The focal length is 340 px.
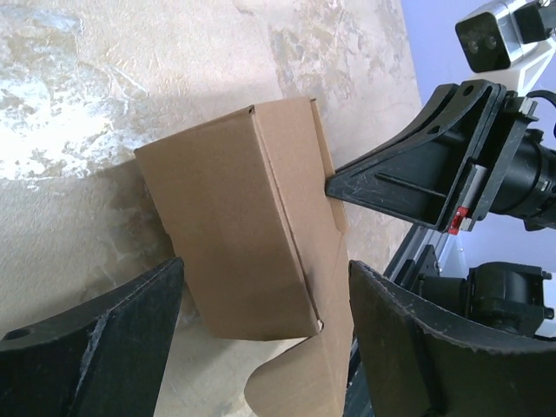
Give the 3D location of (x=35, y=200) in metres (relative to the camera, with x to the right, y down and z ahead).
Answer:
(-0.110, -0.005, 0.148)

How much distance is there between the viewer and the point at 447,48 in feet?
1.91

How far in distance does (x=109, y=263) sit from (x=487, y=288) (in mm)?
415

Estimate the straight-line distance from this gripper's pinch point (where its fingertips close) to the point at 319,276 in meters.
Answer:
0.03

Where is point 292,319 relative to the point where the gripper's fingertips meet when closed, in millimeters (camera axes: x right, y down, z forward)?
(12, 24, 4)

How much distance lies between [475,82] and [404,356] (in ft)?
0.66

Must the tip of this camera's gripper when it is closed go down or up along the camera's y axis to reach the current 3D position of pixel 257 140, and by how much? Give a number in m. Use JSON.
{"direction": "up", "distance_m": 0.051}

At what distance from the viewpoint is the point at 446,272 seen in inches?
24.59

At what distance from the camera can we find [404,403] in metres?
0.08

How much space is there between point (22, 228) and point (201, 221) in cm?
7.7

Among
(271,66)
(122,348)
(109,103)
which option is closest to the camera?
(122,348)

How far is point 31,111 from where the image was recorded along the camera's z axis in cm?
14.9

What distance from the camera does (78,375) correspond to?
71 millimetres

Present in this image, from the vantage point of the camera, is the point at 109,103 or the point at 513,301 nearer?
the point at 109,103

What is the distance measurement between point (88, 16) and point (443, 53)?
0.59 meters

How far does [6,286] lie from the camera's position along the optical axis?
0.14 metres

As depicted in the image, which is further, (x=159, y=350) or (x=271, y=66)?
(x=271, y=66)

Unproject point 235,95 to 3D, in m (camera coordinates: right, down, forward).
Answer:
(-0.035, -0.085, 0.248)

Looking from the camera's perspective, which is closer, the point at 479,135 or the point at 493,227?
the point at 479,135

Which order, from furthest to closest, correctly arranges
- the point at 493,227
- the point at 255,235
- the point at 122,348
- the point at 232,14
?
the point at 493,227 → the point at 232,14 → the point at 255,235 → the point at 122,348

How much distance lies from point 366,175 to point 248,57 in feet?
0.42

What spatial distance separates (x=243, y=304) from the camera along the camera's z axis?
157 mm

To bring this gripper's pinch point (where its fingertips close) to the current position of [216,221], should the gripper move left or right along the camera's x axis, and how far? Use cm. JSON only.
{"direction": "left", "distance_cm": 2.0}

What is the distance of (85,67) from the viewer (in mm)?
168

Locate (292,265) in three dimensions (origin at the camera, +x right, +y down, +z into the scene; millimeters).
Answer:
(4, 23, 142)

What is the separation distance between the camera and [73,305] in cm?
15.8

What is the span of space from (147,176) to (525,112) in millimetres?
214
